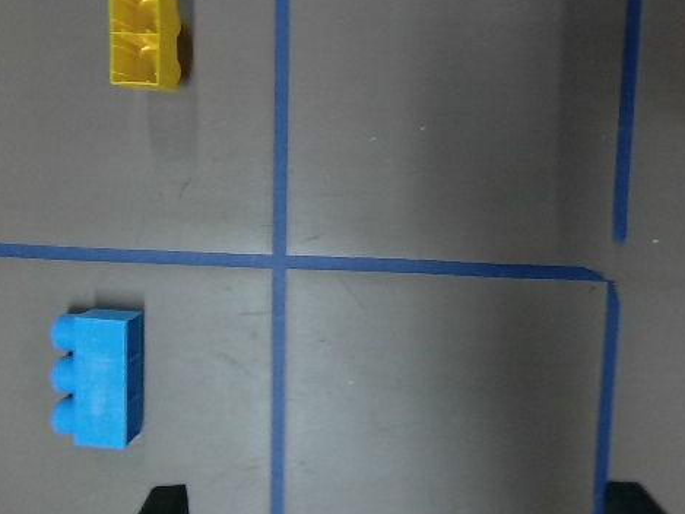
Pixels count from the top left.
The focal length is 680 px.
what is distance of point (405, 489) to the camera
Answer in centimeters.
About 51.0 centimeters.
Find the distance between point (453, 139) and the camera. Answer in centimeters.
About 47.3 centimeters.
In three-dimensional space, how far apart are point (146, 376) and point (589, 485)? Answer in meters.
About 0.339 meters.
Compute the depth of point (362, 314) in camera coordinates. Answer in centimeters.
About 49.3 centimeters.
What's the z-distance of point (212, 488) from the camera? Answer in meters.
About 0.518 meters.
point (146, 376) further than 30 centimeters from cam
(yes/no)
Yes.
